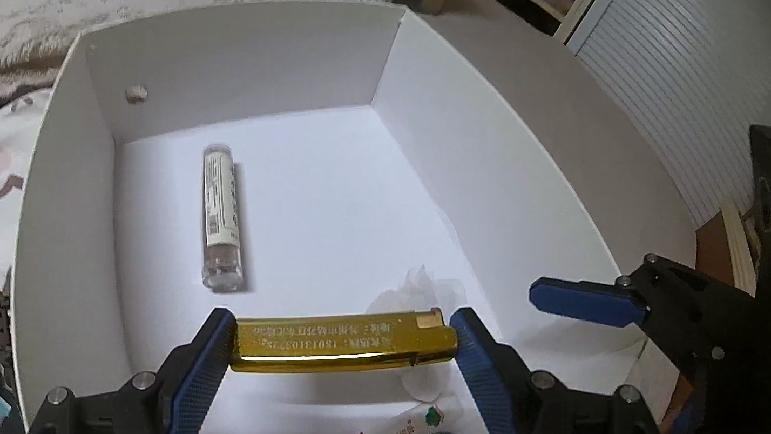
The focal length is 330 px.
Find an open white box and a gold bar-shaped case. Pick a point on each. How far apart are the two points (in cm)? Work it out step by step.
Open white box: pixel (236, 17), depth ≈ 19.5 cm
Gold bar-shaped case: pixel (344, 344), depth ≈ 10.6 cm
Offset across the image ≈ 20.3 cm
Depth offset = 19.5 - 10.6 = 8.9 cm
Distance = sqrt(offset across the image^2 + depth offset^2) = sqrt(20.3^2 + 8.9^2) = 22.2 cm
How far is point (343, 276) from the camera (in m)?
0.226
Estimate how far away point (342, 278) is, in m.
0.224
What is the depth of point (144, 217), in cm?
21.3
